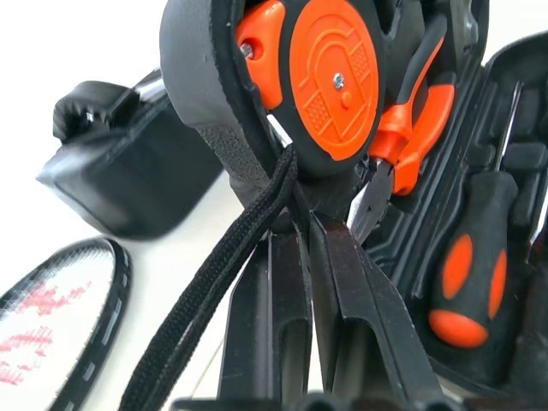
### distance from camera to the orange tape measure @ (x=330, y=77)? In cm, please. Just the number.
9.2

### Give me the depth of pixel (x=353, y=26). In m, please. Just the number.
0.097

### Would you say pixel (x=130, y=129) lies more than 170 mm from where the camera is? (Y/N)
Y

